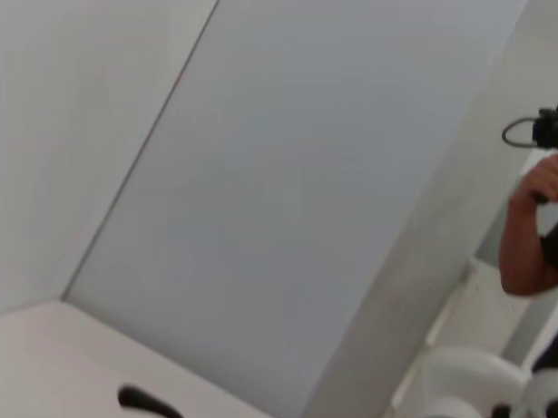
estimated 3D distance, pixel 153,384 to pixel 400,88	50.7 cm
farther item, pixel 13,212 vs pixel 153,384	pixel 153,384
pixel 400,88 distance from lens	75.2 cm
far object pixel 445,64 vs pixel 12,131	pixel 445,64
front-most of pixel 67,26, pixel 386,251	pixel 67,26
